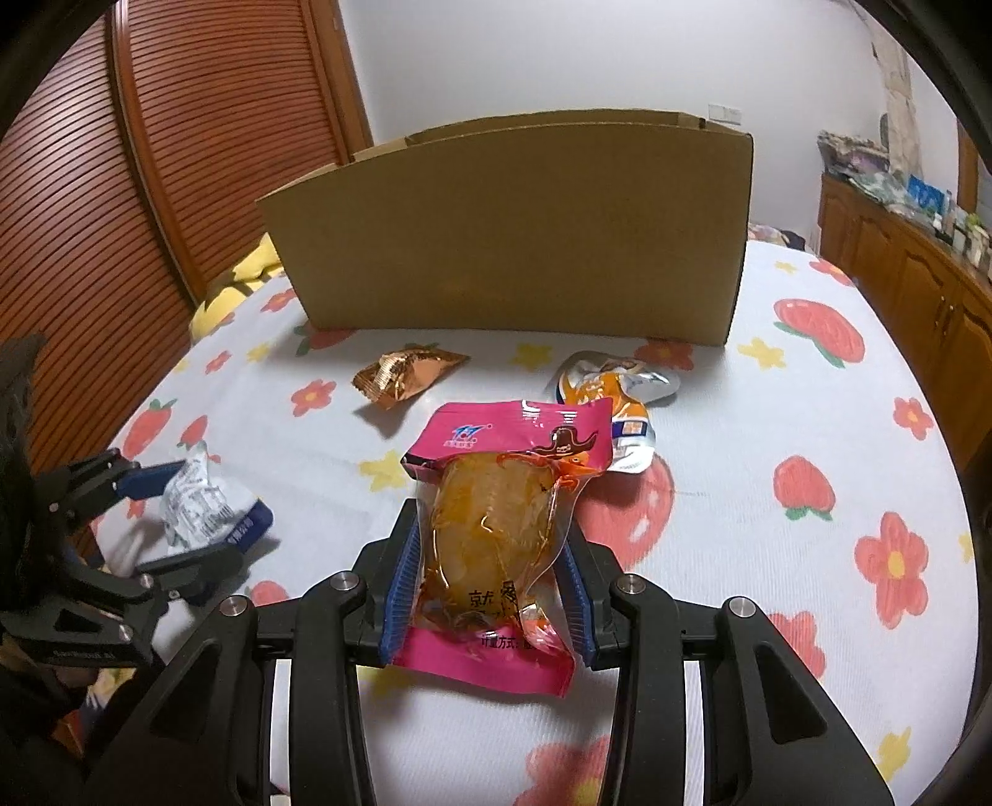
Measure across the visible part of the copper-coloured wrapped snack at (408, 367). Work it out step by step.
True size ≈ 2.5 cm
Endpoints: (397, 350), (423, 391)
Size in pixels = √((423 - 397)² + (391 - 350)²) = 49 px
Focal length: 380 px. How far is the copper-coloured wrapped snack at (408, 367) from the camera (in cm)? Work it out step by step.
Distance from the camera = focal length · true size / size in pixels = 380 · 2.5 / 49 = 19.4 cm
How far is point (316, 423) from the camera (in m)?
0.21
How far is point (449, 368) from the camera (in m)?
0.22
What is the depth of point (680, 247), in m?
0.15
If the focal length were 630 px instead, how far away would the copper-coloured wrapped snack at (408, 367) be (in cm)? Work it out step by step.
Distance from the camera = focal length · true size / size in pixels = 630 · 2.5 / 49 = 32.1 cm
